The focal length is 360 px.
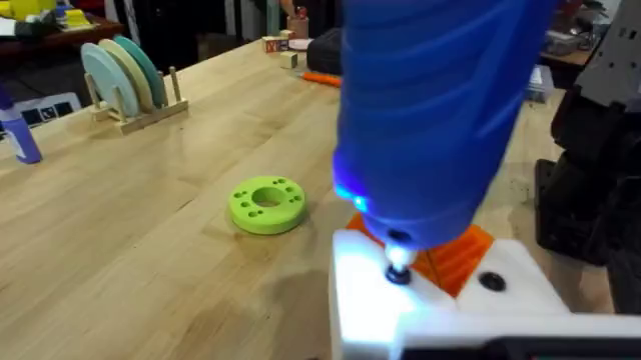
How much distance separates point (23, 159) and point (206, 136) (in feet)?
0.769

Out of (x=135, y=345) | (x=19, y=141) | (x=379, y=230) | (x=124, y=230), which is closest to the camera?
(x=379, y=230)

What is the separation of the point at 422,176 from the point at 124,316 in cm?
30.4

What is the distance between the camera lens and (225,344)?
0.297 meters

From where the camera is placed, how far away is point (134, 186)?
1.489ft

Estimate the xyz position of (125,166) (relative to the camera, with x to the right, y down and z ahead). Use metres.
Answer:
(-0.257, -0.023, 0.488)

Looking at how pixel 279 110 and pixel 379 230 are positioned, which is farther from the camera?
pixel 279 110

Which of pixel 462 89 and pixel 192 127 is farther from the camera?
pixel 192 127

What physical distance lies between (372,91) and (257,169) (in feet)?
1.341

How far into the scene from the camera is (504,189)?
50.2 centimetres

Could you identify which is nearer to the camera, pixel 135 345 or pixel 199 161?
pixel 135 345

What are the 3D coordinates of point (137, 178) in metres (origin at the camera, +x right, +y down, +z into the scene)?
(-0.231, -0.007, 0.468)

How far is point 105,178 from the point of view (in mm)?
464

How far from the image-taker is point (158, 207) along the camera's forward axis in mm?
426

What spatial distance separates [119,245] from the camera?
37.5 centimetres

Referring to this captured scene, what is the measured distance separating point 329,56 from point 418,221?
28.62 inches

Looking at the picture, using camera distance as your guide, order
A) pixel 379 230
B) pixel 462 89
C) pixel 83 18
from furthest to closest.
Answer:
pixel 83 18 > pixel 379 230 > pixel 462 89

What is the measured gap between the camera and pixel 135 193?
0.443 m

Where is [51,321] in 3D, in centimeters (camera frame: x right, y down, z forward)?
(-22.2, 11.5, 30.4)

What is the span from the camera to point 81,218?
1.322ft

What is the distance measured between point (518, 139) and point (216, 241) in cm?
52.4

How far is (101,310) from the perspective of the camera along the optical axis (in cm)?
31.5

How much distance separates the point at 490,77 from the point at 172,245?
0.358 meters
